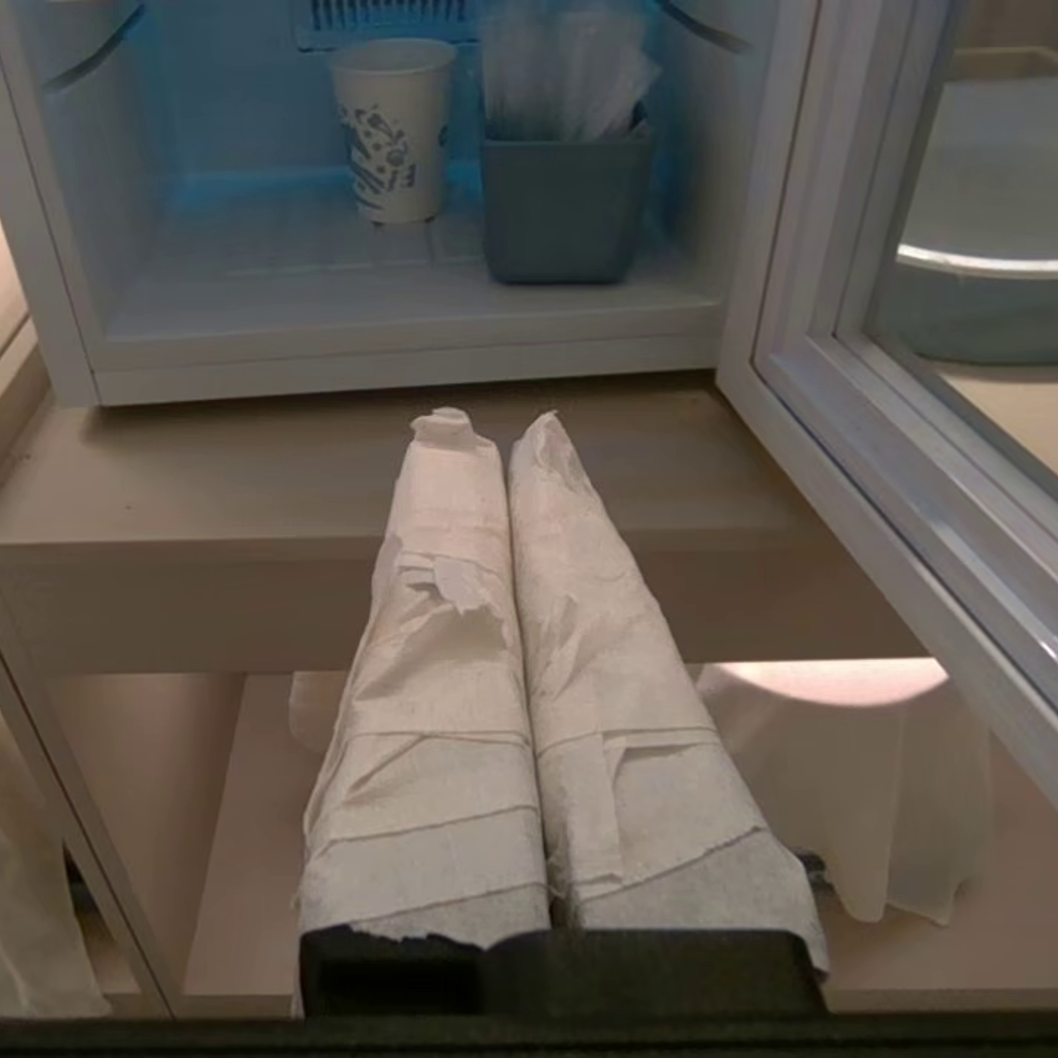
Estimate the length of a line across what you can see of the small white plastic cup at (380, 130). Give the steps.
True size ≈ 5.7 cm
Edge pixels: (344, 130), (445, 130)
Apparent size = 445 - 344 = 101 px
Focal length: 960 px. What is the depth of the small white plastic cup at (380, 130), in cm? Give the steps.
Distance = focal length × true size / apparent size = 960 × 5.7 / 101 = 54.2 cm
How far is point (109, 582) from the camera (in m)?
0.467
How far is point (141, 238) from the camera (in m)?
0.546
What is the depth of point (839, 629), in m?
0.482
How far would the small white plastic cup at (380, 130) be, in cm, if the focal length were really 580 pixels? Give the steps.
Distance = focal length × true size / apparent size = 580 × 5.7 / 101 = 32.7 cm
